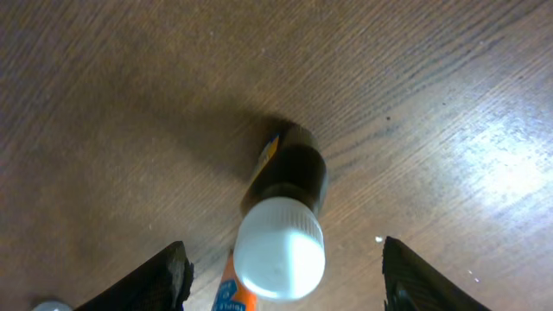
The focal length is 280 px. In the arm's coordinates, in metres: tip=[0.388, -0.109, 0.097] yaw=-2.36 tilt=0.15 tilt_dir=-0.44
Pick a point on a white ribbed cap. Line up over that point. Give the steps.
White ribbed cap: at (279, 249)
Spot straight below the gripper: (273, 257)
Error right in the image ≈ 0.003 m
Error up in the image ≈ 0.008 m
Image right, in the arm's axes = (cos(yaw), sin(yaw)) = (cos(-2.36), sin(-2.36)) = (-0.710, -0.704)
Image up, in the arm's axes = (-sin(yaw), cos(yaw)) = (0.704, -0.710)
Move = error right × image right + error up × image up = 0.003 × (-0.710, -0.704) + 0.008 × (0.704, -0.710) = (0.004, -0.008) m
Target = tip + move = (0.388, -0.109) + (0.004, -0.008) = (0.392, -0.117) m
Distance to move = √(0.004² + (-0.008)²) = 0.009 m
Lined up already (within 0.02 m)? 0.009 < 0.02, so yes
